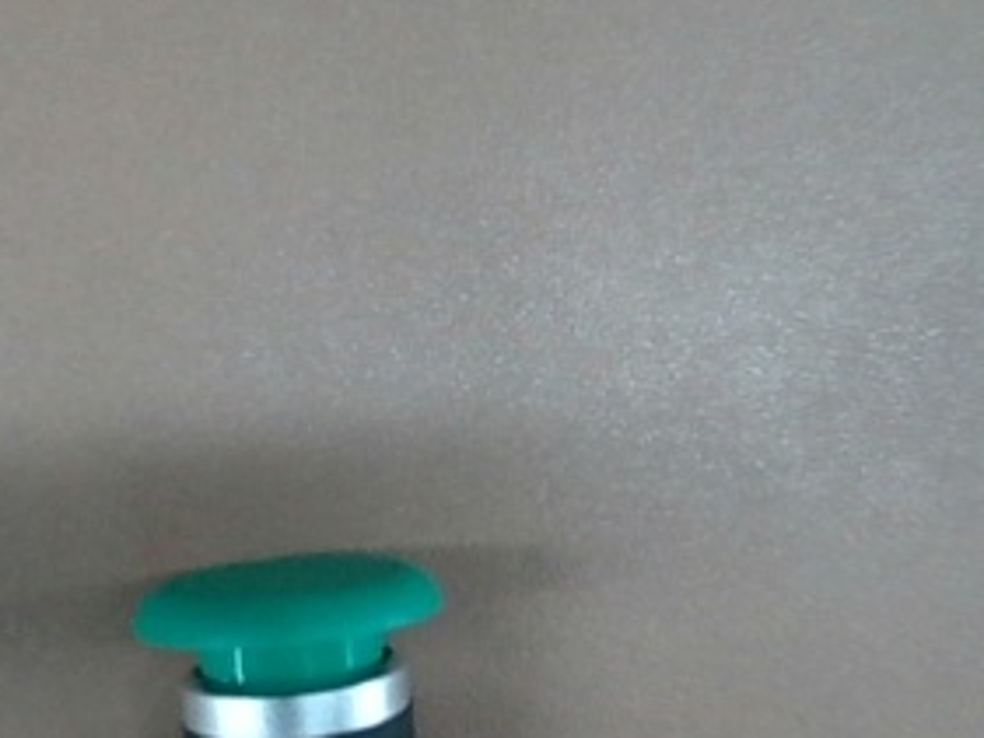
So how far away from us is the round green cap in this picture? A rough figure will do.
around 7 inches
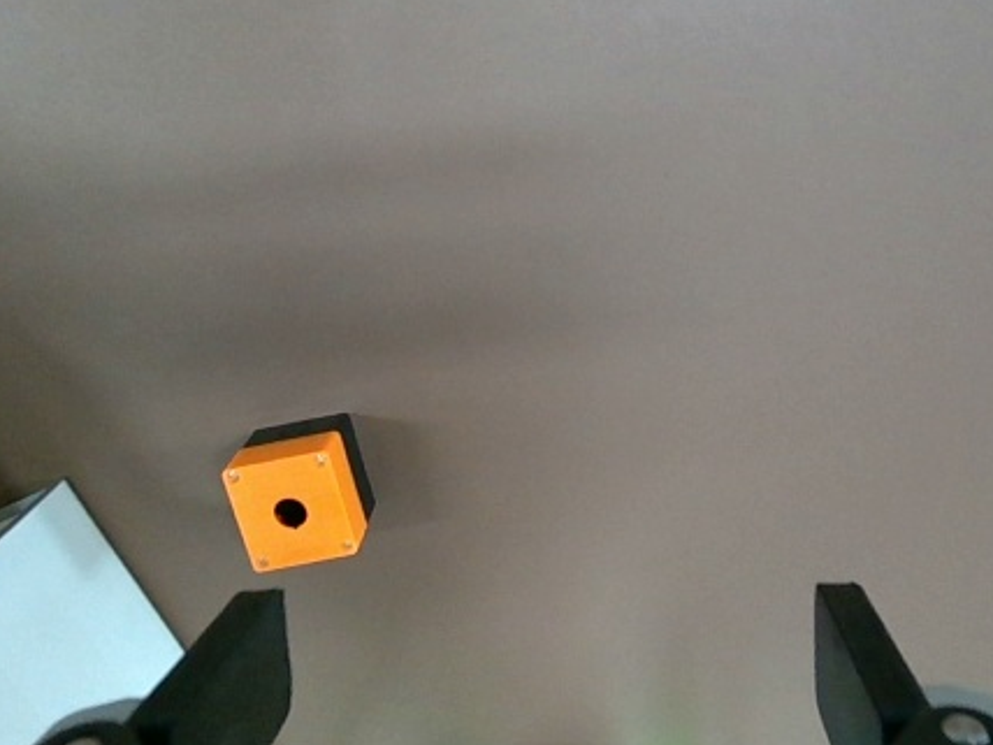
So how far away from us is the orange box in this picture? A rough figure will do.
around 23 inches
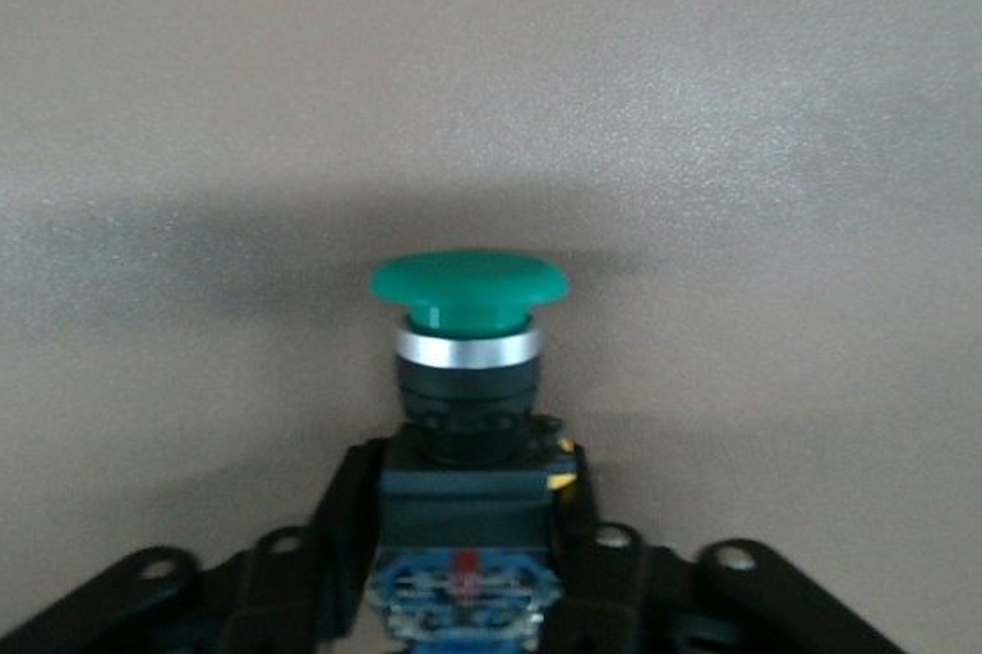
So how far away from us is the round green cap in this picture? A rough figure will do.
around 5 inches
